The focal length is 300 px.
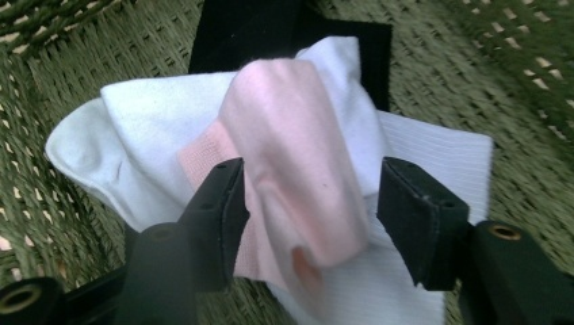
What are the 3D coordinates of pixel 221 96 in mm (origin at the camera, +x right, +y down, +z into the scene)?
(-32, -32, 146)

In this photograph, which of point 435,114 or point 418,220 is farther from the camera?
point 435,114

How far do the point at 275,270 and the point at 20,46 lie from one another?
0.213 meters

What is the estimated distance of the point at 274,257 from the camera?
0.412 feet

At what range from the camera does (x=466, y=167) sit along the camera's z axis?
5.82 inches

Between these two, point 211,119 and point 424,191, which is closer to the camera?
point 424,191

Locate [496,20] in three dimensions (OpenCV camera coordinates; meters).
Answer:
(0.112, -0.075, 0.156)

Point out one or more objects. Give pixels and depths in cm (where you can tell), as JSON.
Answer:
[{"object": "basket", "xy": [69, 41], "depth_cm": 19.9}, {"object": "pink sock", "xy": [298, 168]}, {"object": "black sock", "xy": [271, 27], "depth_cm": 15.6}]

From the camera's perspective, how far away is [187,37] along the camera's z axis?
0.189m

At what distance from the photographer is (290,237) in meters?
0.118

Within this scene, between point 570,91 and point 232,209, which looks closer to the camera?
point 232,209

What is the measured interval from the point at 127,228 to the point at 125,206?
0.051 ft

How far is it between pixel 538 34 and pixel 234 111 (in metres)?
0.150

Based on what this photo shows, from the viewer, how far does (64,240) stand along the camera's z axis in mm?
143

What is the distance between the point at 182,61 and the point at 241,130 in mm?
92

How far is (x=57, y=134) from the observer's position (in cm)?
14.7

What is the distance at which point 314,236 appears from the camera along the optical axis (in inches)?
4.60

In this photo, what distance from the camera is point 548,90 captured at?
0.151 metres
